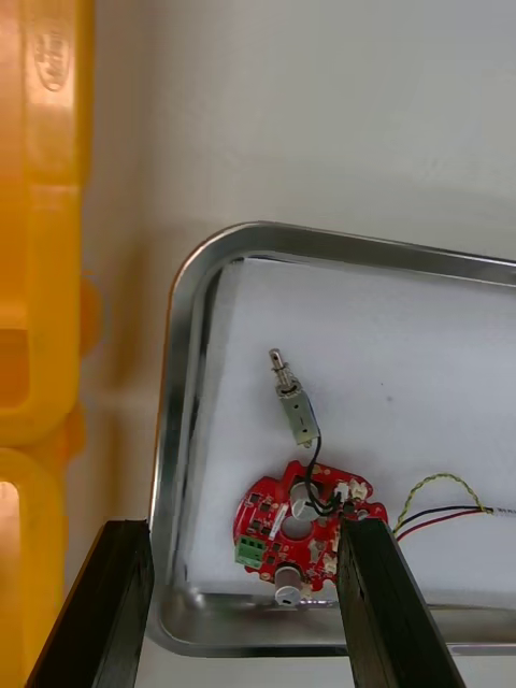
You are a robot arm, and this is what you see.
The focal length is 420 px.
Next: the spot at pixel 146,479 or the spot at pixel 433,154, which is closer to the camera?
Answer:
The spot at pixel 433,154
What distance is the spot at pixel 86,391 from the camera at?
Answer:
21.9cm
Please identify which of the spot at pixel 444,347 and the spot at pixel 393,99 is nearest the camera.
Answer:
The spot at pixel 393,99
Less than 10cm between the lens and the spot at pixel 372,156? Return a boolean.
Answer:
False
